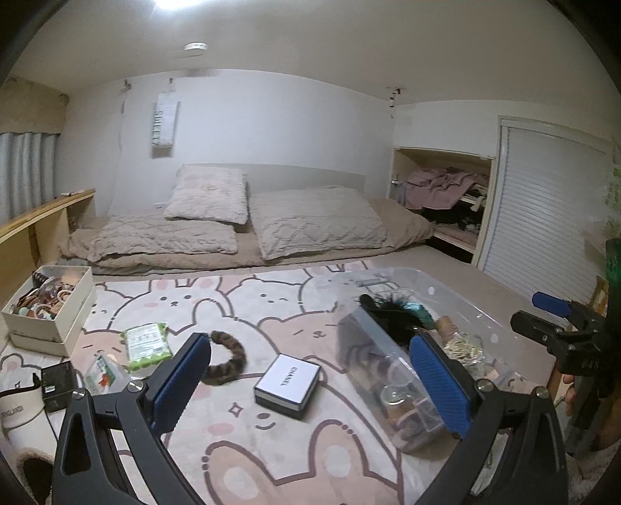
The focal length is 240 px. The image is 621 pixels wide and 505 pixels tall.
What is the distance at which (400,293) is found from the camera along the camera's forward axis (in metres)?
0.59

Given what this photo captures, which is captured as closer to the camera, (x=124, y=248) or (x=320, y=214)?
(x=124, y=248)

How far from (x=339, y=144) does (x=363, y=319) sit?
1.32 meters

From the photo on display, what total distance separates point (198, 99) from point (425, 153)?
1464 mm

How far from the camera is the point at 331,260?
108.5 centimetres

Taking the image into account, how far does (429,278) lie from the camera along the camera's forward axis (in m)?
0.54

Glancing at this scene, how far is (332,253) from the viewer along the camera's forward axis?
43.50 inches

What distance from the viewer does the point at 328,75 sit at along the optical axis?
1045 millimetres

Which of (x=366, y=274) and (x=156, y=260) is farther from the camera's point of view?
(x=156, y=260)

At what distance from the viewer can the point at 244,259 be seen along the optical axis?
3.150 feet

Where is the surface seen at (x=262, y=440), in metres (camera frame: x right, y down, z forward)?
(-0.080, 0.298, 0.328)

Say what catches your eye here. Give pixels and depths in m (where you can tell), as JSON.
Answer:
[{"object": "cable", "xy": [51, 425]}, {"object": "closet nook", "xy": [446, 202], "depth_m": 1.191}, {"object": "clear plastic bin", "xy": [485, 311]}, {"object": "green wipes pack", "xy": [148, 345], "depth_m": 0.430}, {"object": "brown furry headband", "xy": [227, 359]}, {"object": "white CHANEL box", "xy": [288, 382], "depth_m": 0.413}]

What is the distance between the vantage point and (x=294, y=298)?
2.577 ft

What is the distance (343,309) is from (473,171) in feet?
4.49

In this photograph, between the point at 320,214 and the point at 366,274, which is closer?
the point at 366,274

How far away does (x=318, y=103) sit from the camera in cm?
120.4

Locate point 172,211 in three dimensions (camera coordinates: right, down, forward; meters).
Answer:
(-0.597, -0.242, 0.910)

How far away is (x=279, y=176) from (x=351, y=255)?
0.62 meters
